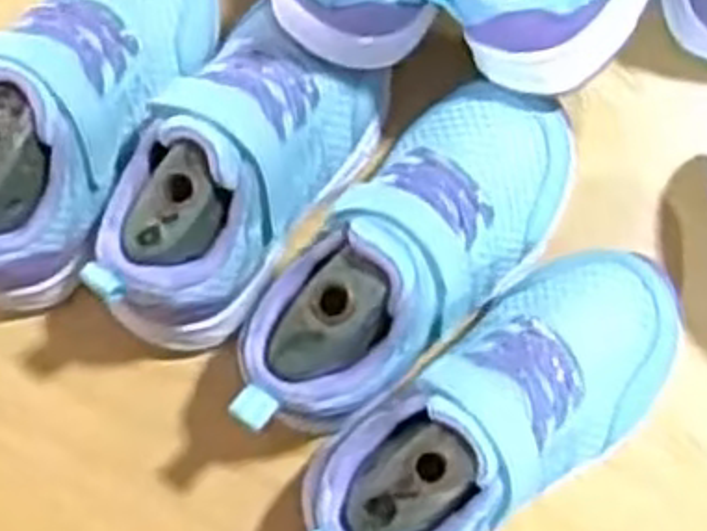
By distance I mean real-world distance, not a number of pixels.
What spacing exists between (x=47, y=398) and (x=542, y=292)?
19.4 centimetres

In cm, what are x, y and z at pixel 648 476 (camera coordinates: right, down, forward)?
(11.2, 8.0, 44.8)

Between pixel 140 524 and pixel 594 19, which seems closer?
pixel 594 19

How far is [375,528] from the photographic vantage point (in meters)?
0.379

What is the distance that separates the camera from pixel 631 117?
1.576 feet

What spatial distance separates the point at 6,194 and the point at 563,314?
19.8cm

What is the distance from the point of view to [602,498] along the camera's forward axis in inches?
17.65

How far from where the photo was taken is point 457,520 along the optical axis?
15.65 inches

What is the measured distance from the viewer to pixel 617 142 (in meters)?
0.479

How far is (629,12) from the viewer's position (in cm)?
41.3

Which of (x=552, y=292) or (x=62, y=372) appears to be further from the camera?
(x=62, y=372)

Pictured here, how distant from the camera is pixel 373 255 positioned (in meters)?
0.387

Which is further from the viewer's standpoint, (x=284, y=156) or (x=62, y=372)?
(x=62, y=372)

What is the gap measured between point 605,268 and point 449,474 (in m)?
0.100

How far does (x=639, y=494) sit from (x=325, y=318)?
0.483 feet

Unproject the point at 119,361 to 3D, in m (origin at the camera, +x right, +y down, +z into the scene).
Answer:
(-0.090, 0.036, 0.468)

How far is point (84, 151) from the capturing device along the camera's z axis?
42.3cm

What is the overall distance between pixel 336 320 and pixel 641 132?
16.7 cm

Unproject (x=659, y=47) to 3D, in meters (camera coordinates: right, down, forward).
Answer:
(0.128, -0.091, 0.482)

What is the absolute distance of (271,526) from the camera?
0.453 meters
